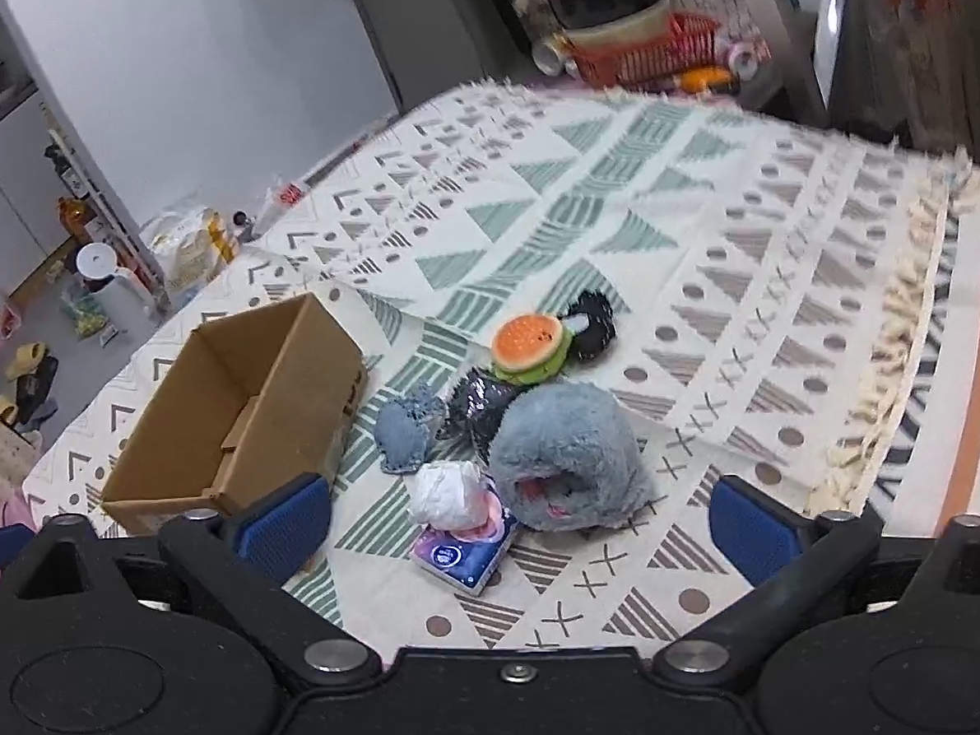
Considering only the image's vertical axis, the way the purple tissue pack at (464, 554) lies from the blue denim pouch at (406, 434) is down.
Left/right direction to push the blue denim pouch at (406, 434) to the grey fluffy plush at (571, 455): right.
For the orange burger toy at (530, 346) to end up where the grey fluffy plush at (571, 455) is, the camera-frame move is 20 mm to the right, 56 mm down and 100 mm back.
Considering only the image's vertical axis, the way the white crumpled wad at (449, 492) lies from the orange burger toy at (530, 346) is down.
